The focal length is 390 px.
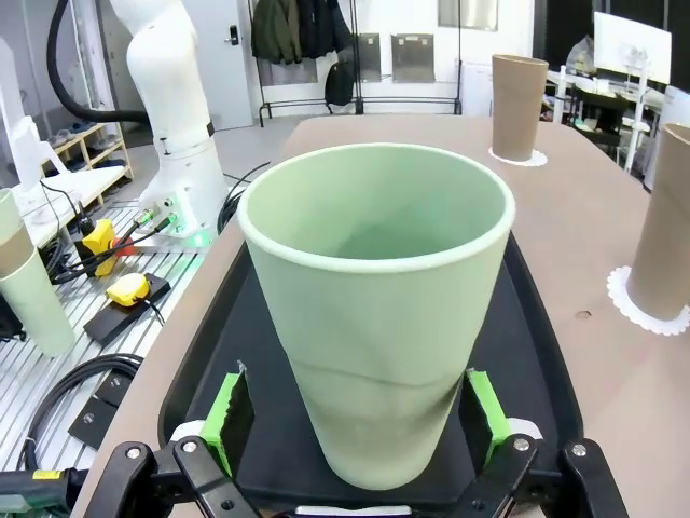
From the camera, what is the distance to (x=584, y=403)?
219mm

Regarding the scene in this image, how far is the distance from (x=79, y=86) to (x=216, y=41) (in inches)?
57.57

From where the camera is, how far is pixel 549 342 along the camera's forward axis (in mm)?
247

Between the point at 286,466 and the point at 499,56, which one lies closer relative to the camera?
the point at 286,466

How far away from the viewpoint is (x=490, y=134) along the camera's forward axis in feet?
2.134

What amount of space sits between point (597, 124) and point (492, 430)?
310.8 centimetres

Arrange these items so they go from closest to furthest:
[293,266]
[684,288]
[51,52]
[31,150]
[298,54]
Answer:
[293,266], [684,288], [51,52], [31,150], [298,54]

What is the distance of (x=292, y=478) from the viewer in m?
0.199

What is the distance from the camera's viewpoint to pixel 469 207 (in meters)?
0.138

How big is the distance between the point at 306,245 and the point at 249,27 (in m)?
4.071

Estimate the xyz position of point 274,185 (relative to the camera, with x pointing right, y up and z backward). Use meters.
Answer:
(-0.026, 0.030, -0.138)

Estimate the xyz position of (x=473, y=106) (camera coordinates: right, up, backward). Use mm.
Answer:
(1297, 1648, -3586)

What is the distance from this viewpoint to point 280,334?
0.430 feet

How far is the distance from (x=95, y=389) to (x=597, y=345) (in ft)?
1.845

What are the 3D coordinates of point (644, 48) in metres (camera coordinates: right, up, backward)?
(2.098, 1.554, -1.831)

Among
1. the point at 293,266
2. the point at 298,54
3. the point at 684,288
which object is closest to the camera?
the point at 293,266

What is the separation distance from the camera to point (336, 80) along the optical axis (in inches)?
135.13

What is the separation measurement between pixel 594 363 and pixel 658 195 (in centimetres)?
14.3

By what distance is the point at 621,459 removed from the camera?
0.590ft

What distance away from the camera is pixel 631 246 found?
0.354 metres

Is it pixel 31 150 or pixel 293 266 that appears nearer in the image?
pixel 293 266

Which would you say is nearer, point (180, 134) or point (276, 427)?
point (276, 427)

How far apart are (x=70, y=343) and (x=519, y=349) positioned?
1.940ft
